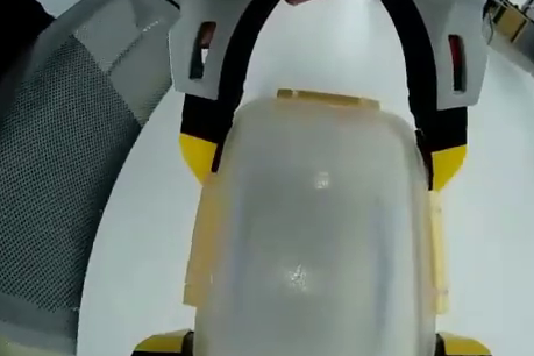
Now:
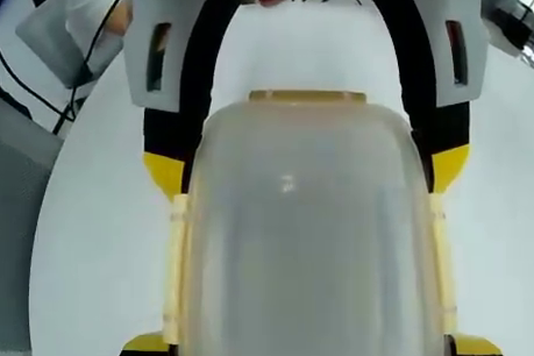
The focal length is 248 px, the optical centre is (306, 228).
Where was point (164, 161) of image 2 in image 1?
moved
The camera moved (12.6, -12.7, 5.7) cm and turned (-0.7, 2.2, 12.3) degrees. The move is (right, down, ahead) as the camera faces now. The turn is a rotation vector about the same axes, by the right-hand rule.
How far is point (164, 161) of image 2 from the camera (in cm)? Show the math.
Same point in image 1: it moved, so can't triangulate
Depth: about 8.4 cm
